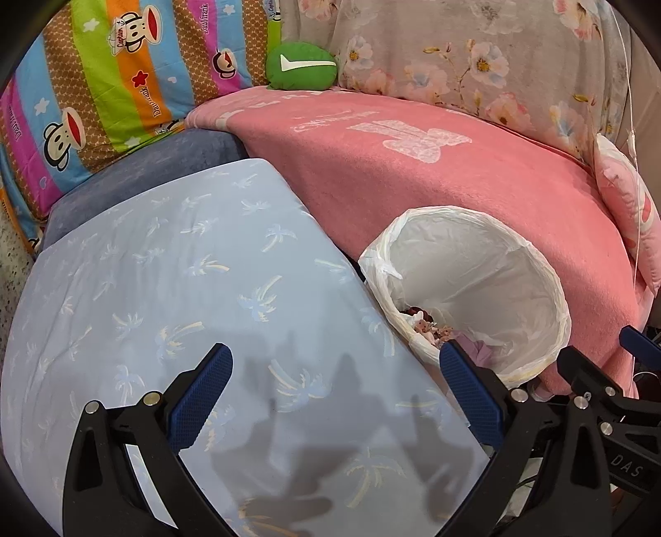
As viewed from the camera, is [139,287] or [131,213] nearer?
[139,287]

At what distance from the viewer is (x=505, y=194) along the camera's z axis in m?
0.32

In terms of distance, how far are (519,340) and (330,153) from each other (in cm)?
44.3

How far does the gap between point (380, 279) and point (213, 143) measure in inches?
27.81

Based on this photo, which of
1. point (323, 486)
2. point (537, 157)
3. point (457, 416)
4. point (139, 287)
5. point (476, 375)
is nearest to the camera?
point (476, 375)

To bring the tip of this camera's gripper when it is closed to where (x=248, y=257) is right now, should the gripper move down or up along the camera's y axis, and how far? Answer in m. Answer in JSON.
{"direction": "up", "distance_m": 0.049}

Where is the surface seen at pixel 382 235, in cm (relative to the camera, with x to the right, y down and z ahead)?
(5.0, -3.7, 27.0)

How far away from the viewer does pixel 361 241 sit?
1.620 feet

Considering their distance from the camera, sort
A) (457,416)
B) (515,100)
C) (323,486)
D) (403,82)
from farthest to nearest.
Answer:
(403,82) → (515,100) → (457,416) → (323,486)

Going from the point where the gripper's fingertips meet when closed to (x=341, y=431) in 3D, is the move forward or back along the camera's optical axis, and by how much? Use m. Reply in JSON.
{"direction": "forward", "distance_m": 0.024}

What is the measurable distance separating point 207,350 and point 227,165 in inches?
15.96

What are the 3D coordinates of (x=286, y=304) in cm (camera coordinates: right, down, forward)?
(-4.6, 3.1, 22.9)

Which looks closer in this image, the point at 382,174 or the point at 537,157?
the point at 382,174

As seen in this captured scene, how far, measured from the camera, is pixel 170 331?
0.661ft

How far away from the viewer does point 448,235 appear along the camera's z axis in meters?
0.34

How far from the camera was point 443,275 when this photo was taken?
39.1cm

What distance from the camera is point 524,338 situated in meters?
0.26

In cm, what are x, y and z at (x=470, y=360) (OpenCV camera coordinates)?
(5.4, 3.6, 8.8)

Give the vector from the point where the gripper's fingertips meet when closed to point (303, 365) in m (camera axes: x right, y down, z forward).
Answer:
(-0.026, 0.040, 0.060)

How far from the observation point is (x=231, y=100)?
810mm

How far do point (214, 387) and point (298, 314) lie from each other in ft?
0.45

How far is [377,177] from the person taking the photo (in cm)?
40.3

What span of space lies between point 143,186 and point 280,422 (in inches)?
26.89

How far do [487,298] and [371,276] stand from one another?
0.810ft

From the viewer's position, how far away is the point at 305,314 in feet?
0.73

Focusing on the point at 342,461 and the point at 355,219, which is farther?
the point at 355,219

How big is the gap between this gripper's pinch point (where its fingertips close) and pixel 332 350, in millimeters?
75
